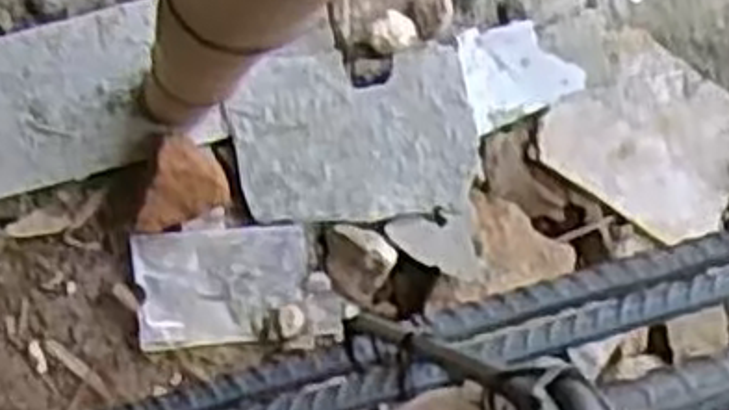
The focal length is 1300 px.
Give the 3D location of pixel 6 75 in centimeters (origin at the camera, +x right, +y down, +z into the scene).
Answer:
(-35.1, -12.8, 126.6)

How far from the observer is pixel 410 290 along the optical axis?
4.332 ft

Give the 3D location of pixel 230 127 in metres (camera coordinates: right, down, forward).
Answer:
(-0.133, -0.078, 1.301)

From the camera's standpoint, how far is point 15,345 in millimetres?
1293

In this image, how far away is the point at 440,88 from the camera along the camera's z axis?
4.287 feet

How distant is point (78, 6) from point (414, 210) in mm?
394

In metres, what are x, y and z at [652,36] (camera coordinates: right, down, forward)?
(0.284, -0.167, 1.351)

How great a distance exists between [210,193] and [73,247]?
15.9 cm

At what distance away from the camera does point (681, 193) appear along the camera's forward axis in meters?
1.36

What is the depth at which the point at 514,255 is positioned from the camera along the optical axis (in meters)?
1.33

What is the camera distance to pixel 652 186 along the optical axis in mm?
1352

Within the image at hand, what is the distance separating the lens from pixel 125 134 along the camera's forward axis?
1291 mm

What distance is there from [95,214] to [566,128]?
478 mm

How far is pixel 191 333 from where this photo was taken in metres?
1.31

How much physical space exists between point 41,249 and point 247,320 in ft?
0.72

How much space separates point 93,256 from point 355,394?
98.2cm

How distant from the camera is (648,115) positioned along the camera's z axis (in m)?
1.35

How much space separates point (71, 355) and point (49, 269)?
90mm
